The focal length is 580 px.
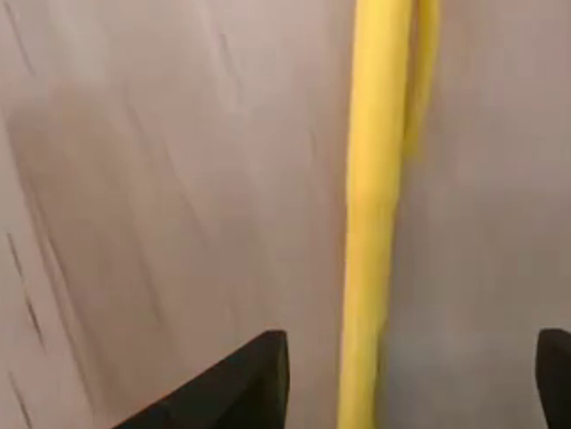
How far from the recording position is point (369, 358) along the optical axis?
12.8cm

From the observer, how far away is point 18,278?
138mm

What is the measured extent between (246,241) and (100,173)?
0.035 m

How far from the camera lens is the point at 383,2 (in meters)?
0.114

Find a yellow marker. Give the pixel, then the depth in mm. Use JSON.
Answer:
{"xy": [376, 202], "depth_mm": 120}

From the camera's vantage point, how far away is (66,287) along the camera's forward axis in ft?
0.450

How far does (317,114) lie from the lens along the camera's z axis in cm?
12.6

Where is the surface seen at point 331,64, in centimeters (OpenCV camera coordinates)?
(1.0, -3.2, 12.4)

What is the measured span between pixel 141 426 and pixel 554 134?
102 millimetres

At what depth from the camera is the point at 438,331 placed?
0.129m

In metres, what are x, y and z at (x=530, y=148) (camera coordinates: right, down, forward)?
(0.054, -0.015, 0.122)

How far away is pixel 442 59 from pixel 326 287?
0.056m

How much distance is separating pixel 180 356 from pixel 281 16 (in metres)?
0.079

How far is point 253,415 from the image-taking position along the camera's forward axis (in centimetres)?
8.1

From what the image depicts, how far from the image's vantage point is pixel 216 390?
0.257 ft
